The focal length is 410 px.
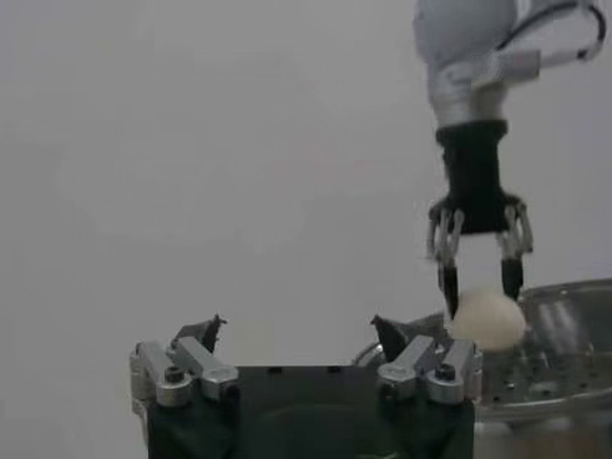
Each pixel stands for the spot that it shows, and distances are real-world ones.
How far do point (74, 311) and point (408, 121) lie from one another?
59.0cm

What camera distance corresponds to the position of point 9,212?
1.857 feet

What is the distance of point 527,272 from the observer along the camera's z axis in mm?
676

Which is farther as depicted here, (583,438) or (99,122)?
(99,122)

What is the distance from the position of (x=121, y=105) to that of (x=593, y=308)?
0.640 m

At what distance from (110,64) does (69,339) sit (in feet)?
1.347

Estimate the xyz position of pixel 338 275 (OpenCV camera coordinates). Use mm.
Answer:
(49, 70, 637)

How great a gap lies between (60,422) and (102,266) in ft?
0.806

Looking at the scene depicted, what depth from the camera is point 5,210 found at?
56.5cm

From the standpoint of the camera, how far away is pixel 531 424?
0.228 meters

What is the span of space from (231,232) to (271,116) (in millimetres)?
186

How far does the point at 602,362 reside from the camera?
0.433m

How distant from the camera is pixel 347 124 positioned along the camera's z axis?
644 millimetres

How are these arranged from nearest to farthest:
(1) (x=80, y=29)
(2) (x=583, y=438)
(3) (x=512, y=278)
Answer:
(2) (x=583, y=438), (3) (x=512, y=278), (1) (x=80, y=29)

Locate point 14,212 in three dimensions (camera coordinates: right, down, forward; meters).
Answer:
(-0.427, -0.025, 0.567)

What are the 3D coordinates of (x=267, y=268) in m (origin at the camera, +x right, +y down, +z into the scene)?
(-0.060, 0.060, 0.627)

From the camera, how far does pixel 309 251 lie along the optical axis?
0.634 m

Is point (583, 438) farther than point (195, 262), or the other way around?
point (195, 262)

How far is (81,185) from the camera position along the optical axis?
57.9 centimetres

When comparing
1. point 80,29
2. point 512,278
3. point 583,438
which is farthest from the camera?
point 80,29

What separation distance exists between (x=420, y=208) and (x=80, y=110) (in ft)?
1.744

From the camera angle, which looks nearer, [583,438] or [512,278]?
[583,438]

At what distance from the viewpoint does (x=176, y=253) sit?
607 millimetres
